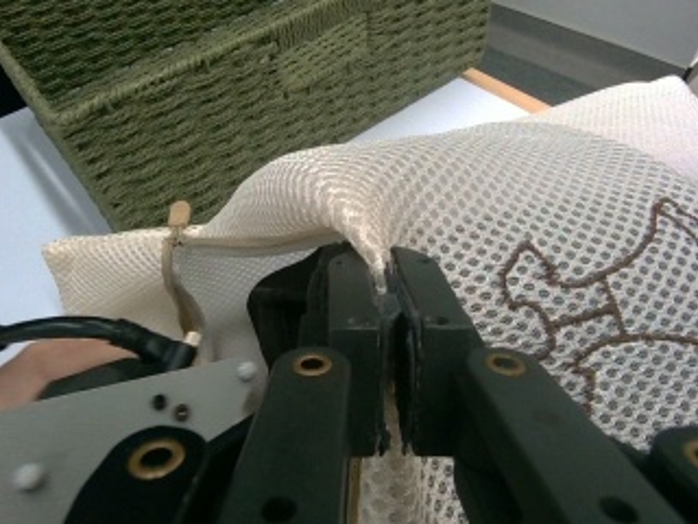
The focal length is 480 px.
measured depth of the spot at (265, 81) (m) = 0.316
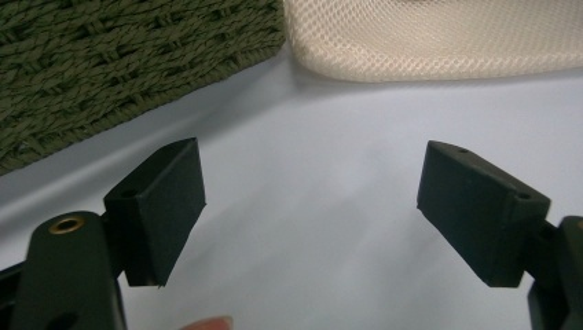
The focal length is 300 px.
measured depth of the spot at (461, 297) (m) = 0.112
